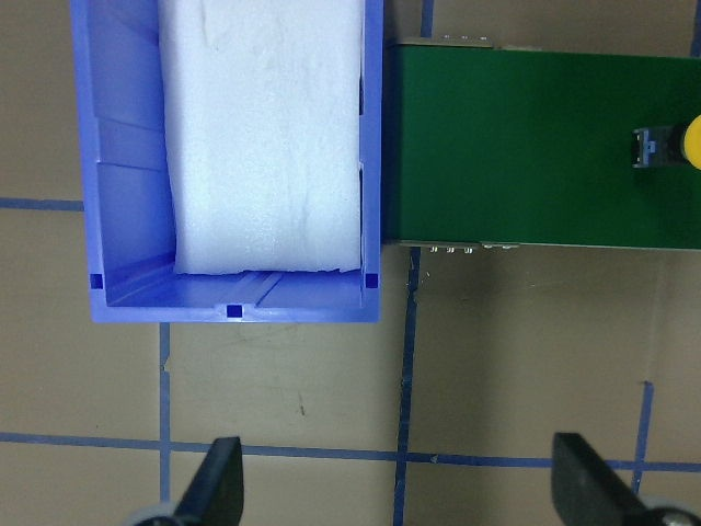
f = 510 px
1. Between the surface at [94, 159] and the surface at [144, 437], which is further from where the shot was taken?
surface at [144, 437]
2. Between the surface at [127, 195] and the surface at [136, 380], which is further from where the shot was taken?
surface at [136, 380]
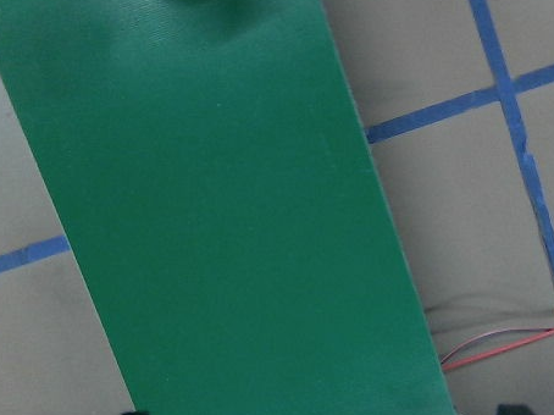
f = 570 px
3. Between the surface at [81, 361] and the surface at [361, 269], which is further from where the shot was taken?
surface at [81, 361]
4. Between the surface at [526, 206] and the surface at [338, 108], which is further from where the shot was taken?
surface at [526, 206]
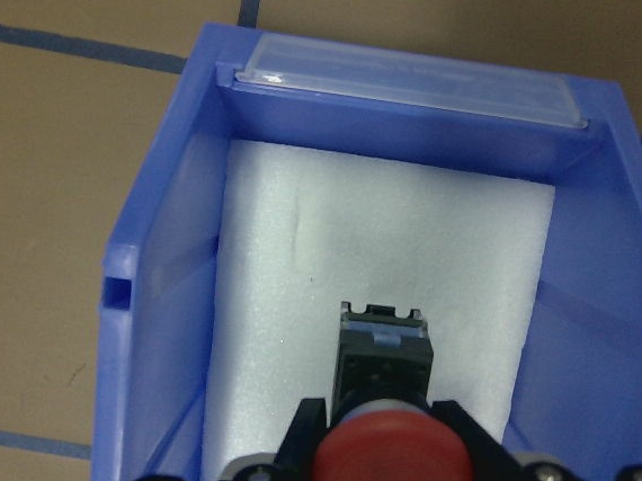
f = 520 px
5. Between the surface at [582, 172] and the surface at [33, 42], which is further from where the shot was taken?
surface at [33, 42]
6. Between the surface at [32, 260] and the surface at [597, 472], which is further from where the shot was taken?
surface at [32, 260]
